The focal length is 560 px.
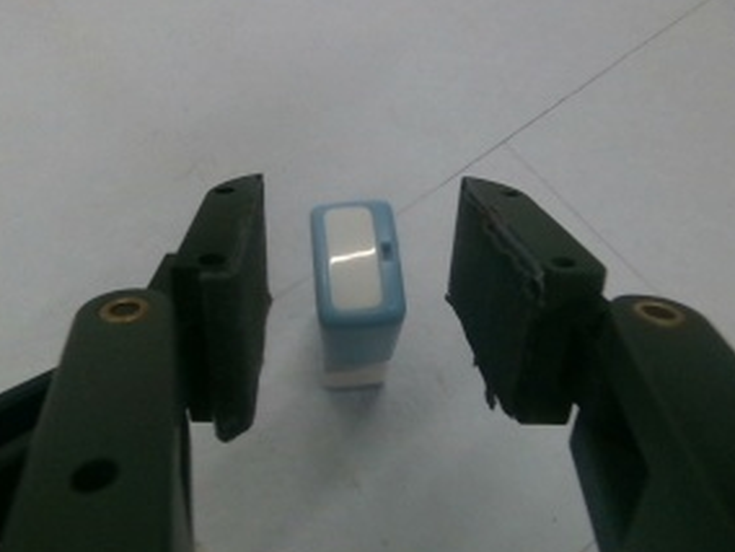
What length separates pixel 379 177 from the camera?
165 millimetres

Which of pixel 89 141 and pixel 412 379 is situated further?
pixel 89 141

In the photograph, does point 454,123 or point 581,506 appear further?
point 454,123

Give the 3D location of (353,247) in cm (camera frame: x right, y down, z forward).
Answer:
(-0.3, -0.5, 9.5)

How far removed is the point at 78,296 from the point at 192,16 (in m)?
0.103

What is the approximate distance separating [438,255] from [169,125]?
0.301ft

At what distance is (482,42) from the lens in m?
0.183

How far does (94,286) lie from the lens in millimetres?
151

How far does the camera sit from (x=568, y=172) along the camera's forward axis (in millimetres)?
167

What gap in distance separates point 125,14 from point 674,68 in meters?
0.179

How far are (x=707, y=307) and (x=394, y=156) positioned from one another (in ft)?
0.306

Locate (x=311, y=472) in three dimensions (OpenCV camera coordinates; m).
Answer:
(-0.014, 0.048, 0.136)

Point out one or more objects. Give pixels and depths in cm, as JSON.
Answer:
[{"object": "white top panel", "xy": [358, 270], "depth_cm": 9.4}]

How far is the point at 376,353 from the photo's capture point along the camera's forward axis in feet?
0.363

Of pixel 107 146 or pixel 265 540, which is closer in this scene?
pixel 265 540

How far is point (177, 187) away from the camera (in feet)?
0.532

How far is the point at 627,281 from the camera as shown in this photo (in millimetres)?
156

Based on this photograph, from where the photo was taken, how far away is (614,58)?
0.182 metres
